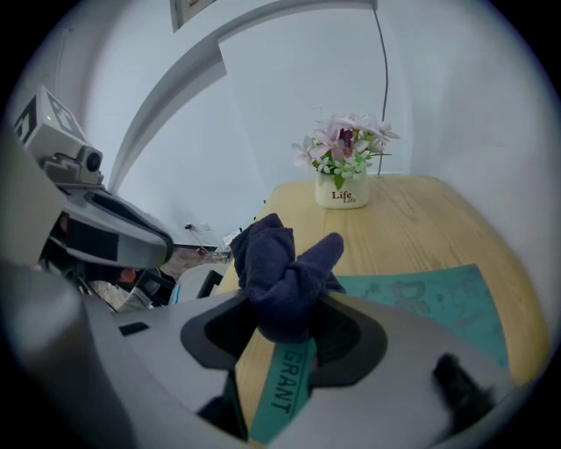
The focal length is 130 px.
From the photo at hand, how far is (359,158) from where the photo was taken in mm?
174

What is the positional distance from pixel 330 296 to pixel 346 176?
17.7 centimetres

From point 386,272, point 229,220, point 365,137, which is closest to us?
point 386,272

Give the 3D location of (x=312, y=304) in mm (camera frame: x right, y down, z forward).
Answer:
(21, 57, 83)

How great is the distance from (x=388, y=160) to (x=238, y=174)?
759 millimetres

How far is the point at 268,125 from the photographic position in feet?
1.618

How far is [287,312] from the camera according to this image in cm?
7.7

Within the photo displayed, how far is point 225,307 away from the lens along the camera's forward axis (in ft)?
0.224

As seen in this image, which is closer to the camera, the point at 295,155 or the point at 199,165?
the point at 295,155

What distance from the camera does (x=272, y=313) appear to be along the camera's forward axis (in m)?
0.077

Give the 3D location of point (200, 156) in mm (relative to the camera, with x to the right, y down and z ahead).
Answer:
(-535, -440, 733)

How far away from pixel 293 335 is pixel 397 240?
216mm

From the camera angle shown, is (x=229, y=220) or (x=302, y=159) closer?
(x=302, y=159)

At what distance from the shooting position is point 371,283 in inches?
4.47

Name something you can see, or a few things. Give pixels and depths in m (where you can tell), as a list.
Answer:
- teal book (443, 299)
- bunched dark blue cloth (282, 264): 0.100 m

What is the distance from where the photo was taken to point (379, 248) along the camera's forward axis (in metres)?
0.180

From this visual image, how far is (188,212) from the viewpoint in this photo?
1.115 meters

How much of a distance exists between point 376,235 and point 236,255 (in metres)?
0.223
